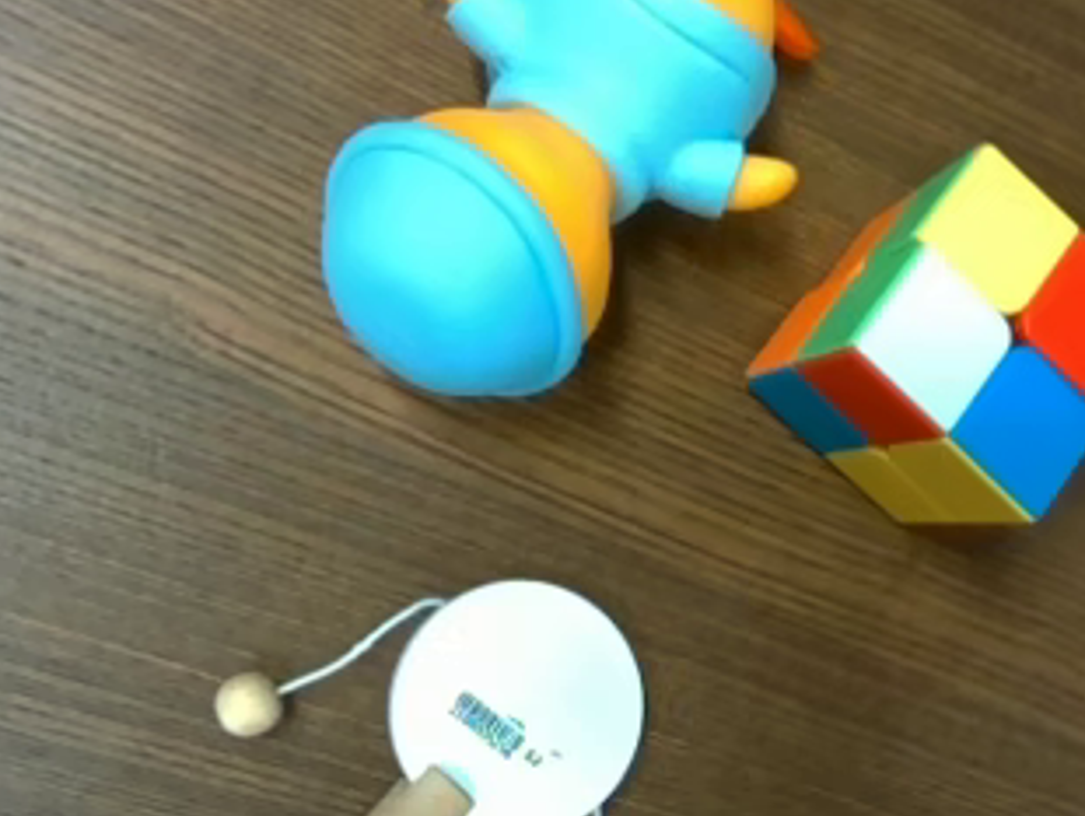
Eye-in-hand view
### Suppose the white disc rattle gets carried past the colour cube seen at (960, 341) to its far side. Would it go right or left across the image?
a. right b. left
a.

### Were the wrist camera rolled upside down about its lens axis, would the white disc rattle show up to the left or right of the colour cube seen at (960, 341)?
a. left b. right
b.

